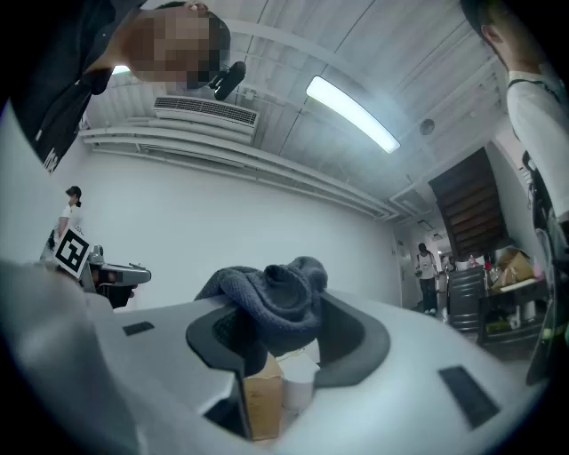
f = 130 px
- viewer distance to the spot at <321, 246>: 6.2 feet.
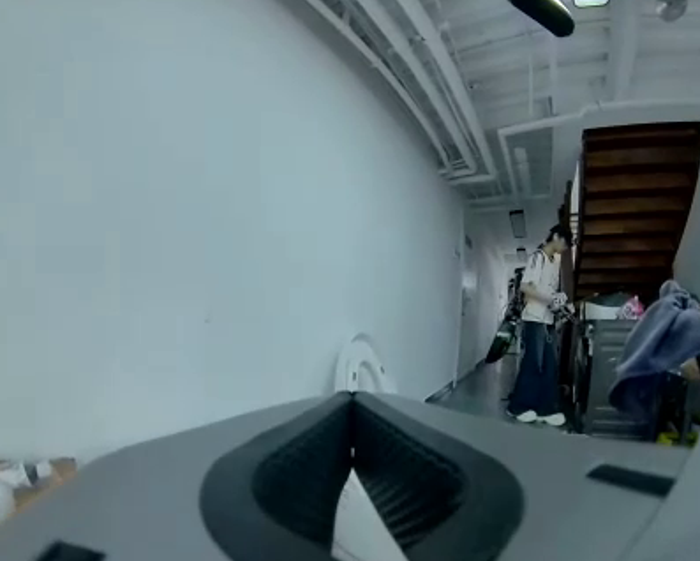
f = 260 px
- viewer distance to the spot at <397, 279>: 5.5 feet.
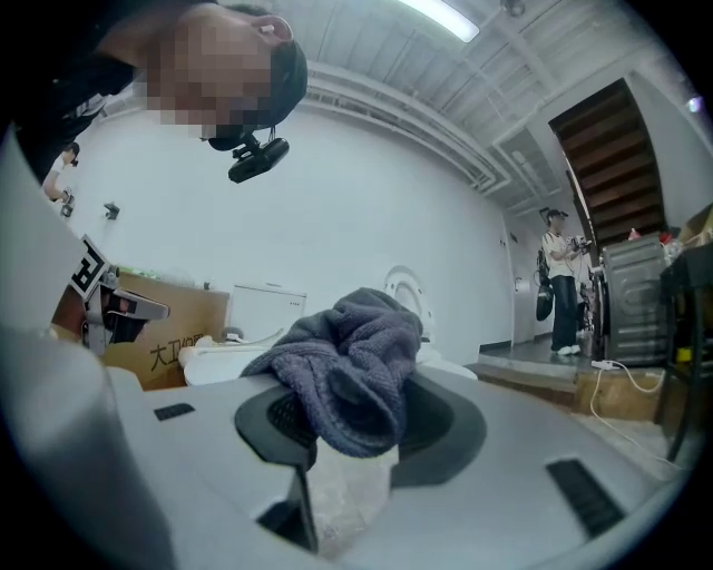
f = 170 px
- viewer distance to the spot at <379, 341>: 0.3 feet.
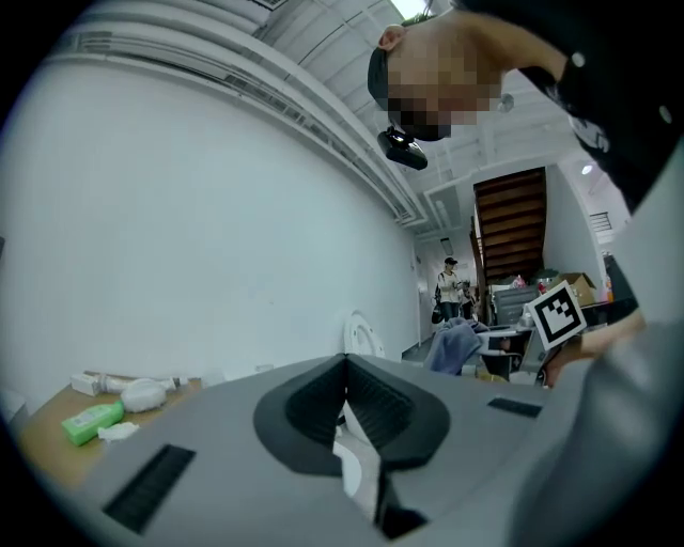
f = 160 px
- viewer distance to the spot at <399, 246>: 8.2 feet.
